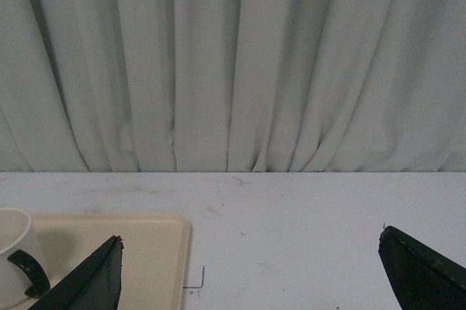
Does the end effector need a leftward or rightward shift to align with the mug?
left
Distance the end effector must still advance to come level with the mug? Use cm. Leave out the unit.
16.2
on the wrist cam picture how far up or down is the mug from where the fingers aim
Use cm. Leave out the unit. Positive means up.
-18.3
